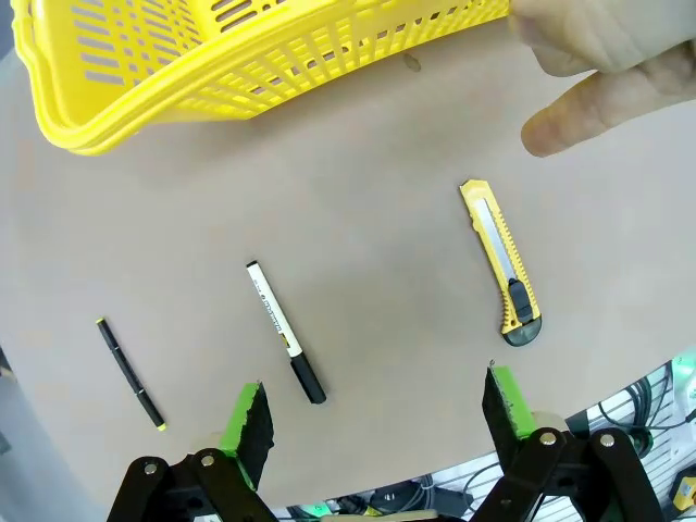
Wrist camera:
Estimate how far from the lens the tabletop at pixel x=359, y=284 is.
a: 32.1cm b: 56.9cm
a
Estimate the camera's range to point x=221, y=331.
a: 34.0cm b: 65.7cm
a
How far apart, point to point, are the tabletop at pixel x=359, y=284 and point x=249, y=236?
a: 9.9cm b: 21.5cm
a
